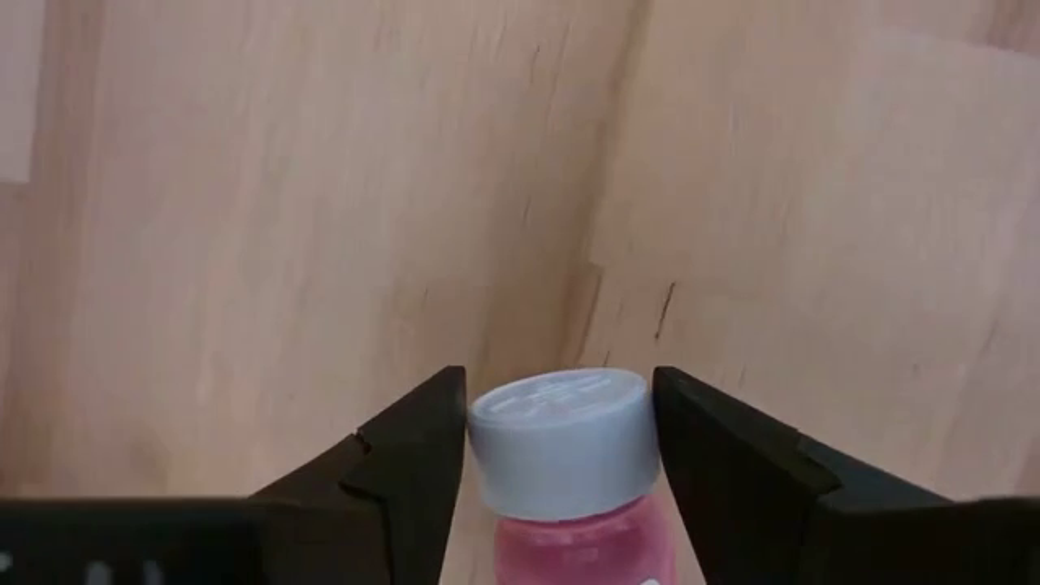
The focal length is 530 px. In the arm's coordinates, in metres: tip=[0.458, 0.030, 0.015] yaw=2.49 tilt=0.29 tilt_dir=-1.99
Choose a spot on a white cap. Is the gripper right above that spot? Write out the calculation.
White cap: pixel (561, 424)
Spot straight below the gripper: (567, 386)
Error right in the image ≈ -0.002 m
Error up in the image ≈ -0.003 m
Image right, in the arm's axes = (cos(yaw), sin(yaw)) = (cos(2.49), sin(2.49)) = (-0.795, 0.606)
Image up, in the arm's axes = (-sin(yaw), cos(yaw)) = (-0.606, -0.795)
Move = error right × image right + error up × image up = -0.002 × (-0.795, 0.606) + (-0.003) × (-0.606, -0.795) = (0.003, 0.001) m
Goal = tip + move = (0.458, 0.030) + (0.003, 0.001) = (0.461, 0.031) m
Distance to move = √(0.003² + 0.001²) = 0.003 m
Lined up (within 0.02 m)? 0.003 < 0.02, so yes
